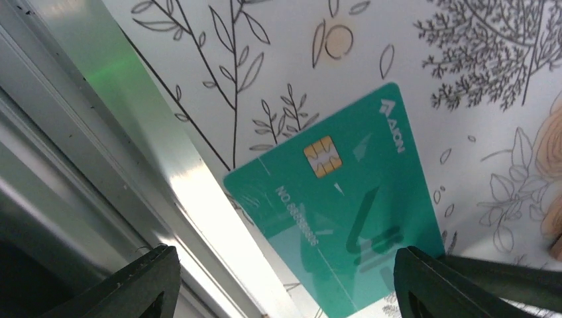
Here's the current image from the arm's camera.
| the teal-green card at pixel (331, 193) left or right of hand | right |
